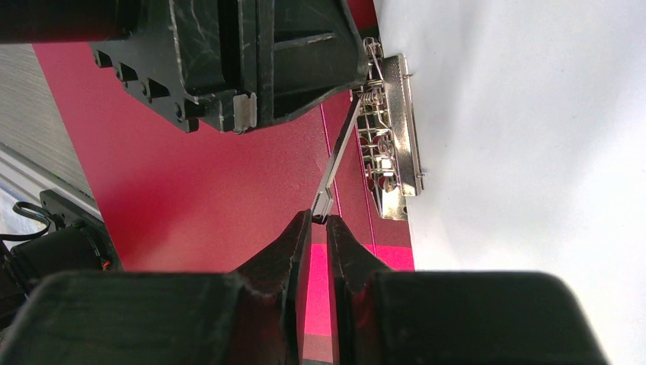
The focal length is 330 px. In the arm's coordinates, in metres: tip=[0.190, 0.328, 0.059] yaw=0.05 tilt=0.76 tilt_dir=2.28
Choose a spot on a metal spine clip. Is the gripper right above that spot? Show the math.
Metal spine clip: pixel (392, 137)
Spot straight below the gripper: (360, 191)
Gap right in the picture ≈ 0.017 m
Gap up in the picture ≈ 0.033 m
Picture right, in the arm's axes = (cos(yaw), sin(yaw)) = (cos(0.05), sin(0.05)) = (0.999, 0.050)
Picture up, in the arm's axes = (-sin(yaw), cos(yaw)) = (-0.050, 0.999)
Move = gap right × picture right + gap up × picture up = 0.017 × (0.999, 0.050) + 0.033 × (-0.050, 0.999) = (0.015, 0.034) m
Goal = tip + move = (0.190, 0.328) + (0.015, 0.034) = (0.205, 0.362) m
Length of the move = √(0.015² + 0.034²) = 0.037 m
Lined up (within 0.02 m)? 0.037 ≥ 0.02, so no
